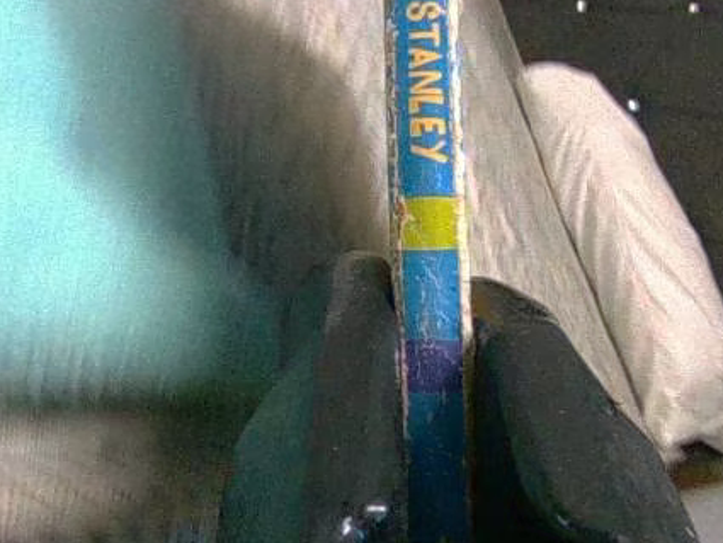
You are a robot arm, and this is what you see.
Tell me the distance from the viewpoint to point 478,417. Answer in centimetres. 7.4 centimetres
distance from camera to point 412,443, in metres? 0.074 metres
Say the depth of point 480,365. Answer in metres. 0.076 metres
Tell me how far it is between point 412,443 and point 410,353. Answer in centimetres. 1.0 centimetres
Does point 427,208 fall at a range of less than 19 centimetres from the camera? yes
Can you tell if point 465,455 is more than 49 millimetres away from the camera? yes
